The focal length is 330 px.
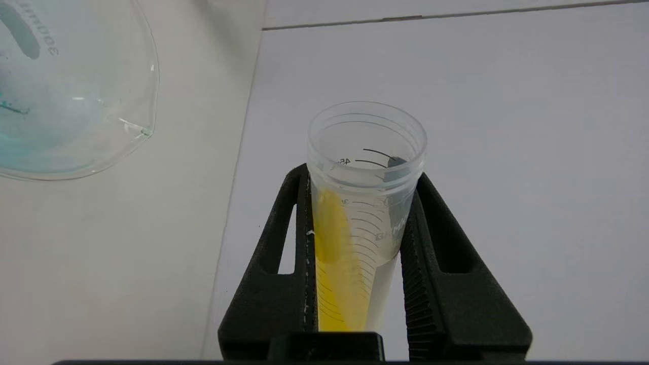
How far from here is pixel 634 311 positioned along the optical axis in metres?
0.256

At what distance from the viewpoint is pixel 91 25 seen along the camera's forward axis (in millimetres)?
208

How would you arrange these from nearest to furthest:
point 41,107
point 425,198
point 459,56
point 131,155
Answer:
point 425,198
point 41,107
point 131,155
point 459,56

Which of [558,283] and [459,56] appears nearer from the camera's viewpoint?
[558,283]

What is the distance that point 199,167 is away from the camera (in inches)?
12.53

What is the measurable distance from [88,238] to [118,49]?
13.1 centimetres

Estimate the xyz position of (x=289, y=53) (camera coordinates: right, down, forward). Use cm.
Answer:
(-4.5, -16.1, 39.7)

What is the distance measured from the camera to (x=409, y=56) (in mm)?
355

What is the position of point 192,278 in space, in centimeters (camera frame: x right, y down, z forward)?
(-13.0, 8.9, 31.9)

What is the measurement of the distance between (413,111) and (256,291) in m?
0.302

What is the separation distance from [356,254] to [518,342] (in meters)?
0.051

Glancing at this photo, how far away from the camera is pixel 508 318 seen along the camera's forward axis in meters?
0.069

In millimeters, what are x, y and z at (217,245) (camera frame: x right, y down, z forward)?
(-117, 63, 355)

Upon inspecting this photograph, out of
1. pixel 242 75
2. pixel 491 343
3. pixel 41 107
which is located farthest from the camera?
pixel 242 75

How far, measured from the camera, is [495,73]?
32.6cm

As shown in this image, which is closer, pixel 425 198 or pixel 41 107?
pixel 425 198

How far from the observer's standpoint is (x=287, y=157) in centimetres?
36.7

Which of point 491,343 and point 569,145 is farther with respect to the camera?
point 569,145

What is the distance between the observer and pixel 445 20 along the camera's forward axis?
0.353 meters

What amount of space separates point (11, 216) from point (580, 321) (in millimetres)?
394

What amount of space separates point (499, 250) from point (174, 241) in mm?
288

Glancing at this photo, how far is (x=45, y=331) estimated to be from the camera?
195mm

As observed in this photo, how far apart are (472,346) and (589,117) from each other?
0.325 m
